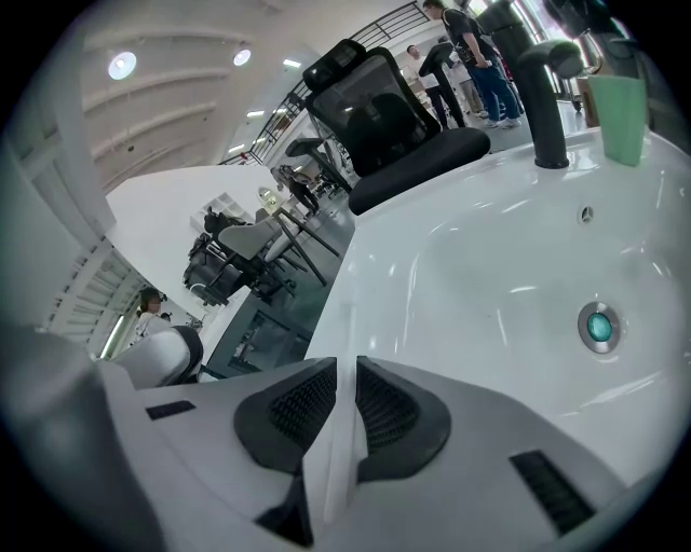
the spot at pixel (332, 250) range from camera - 136.1 centimeters
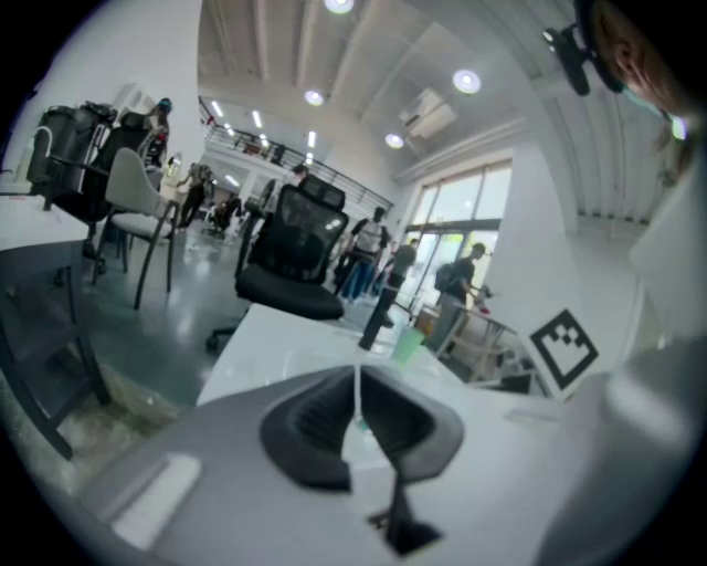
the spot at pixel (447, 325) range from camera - 168.4 centimeters
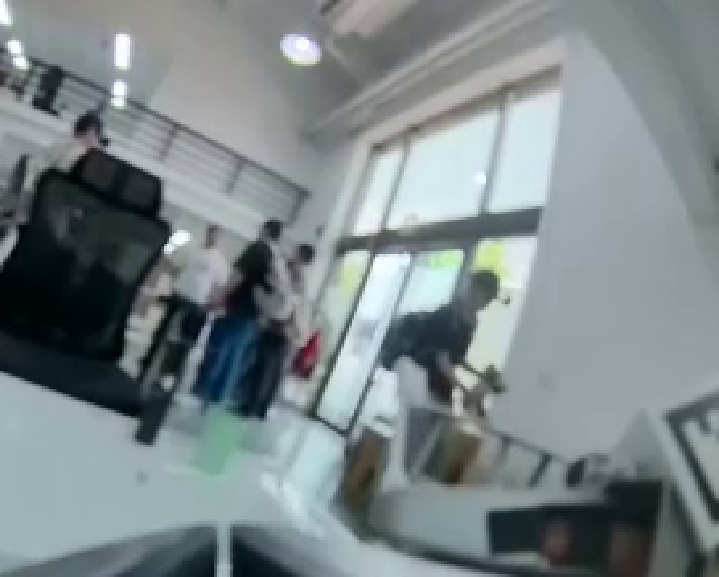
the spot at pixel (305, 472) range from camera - 270.5 centimeters
